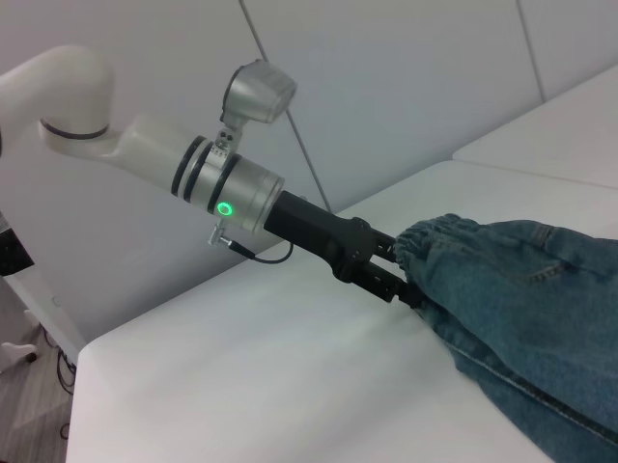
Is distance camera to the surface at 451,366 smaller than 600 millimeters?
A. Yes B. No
A
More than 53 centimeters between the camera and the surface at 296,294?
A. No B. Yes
B
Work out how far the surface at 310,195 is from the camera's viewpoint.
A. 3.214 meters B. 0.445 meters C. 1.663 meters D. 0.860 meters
D
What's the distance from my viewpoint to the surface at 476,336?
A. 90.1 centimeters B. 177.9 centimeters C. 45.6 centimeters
C
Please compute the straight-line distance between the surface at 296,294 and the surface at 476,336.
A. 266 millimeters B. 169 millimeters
A
